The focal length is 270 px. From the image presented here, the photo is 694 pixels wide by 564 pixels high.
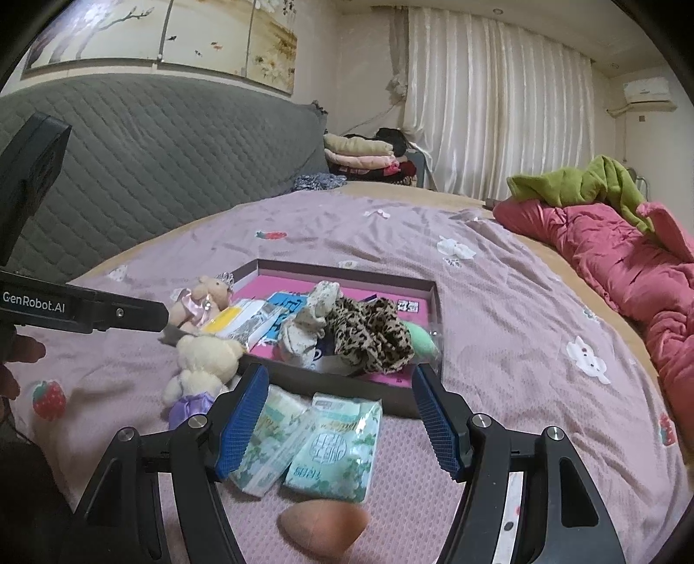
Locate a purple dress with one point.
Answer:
(191,409)

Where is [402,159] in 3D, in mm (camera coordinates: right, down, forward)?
(558, -1278, 2208)

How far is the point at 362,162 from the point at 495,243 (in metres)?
1.403

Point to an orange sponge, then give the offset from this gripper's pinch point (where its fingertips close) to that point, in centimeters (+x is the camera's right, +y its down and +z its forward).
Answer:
(323, 527), offset (-1.1, 8.6, -2.6)

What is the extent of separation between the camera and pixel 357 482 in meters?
0.136

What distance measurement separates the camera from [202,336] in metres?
0.217

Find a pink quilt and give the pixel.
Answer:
(620, 260)

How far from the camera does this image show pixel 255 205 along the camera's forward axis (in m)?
0.800

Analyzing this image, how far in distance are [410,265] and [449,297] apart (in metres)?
0.106

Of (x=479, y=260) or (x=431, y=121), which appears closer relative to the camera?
(x=479, y=260)

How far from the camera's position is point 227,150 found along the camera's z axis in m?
0.869

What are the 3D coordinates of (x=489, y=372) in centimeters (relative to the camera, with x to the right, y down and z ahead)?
(15.7, 8.1, 24.8)

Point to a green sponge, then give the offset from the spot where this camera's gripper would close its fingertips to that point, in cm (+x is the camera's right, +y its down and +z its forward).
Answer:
[423,342], offset (7.2, 0.5, 10.4)

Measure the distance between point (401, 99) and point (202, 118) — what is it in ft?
7.618

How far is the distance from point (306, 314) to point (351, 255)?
30.0 cm

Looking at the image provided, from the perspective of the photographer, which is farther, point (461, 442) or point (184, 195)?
point (184, 195)

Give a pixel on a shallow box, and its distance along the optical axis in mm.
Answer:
(347, 278), 417 mm

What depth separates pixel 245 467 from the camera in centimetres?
13.7

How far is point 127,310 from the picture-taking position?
0.378 ft

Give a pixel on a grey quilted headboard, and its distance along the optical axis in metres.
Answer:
[152, 165], 0.570 metres

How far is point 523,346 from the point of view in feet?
0.921

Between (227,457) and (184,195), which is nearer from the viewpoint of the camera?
(227,457)

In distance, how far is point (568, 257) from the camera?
0.621 meters
